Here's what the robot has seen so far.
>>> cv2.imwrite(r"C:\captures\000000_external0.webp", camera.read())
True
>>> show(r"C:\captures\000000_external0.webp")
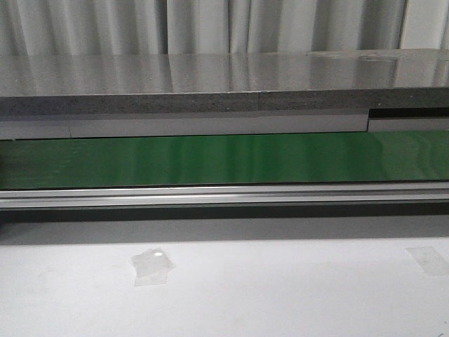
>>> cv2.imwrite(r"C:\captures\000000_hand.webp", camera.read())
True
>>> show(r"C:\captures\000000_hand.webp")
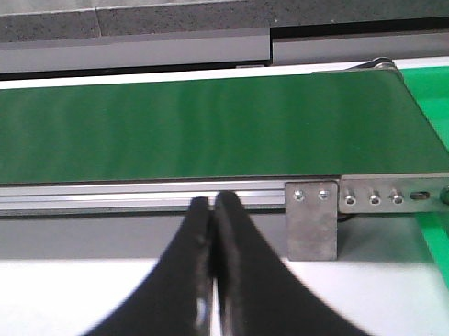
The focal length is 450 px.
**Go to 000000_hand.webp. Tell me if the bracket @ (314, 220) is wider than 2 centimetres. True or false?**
true

